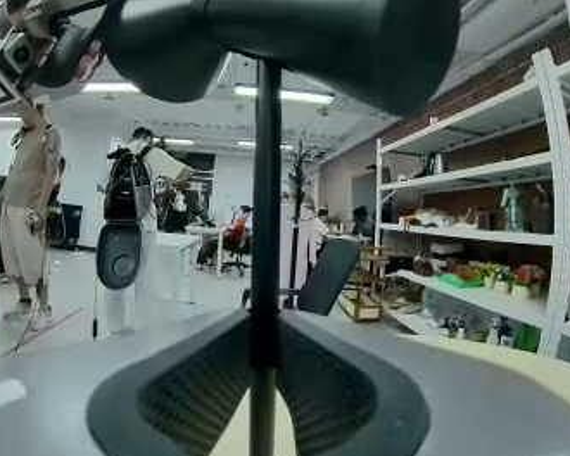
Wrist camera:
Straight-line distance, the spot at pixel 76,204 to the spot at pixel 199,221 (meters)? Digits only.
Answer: 2.53
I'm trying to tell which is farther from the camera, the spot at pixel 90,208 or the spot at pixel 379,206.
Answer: spot at pixel 90,208
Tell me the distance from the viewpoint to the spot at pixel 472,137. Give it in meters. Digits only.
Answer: 2.03
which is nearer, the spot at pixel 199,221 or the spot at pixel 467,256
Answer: spot at pixel 467,256
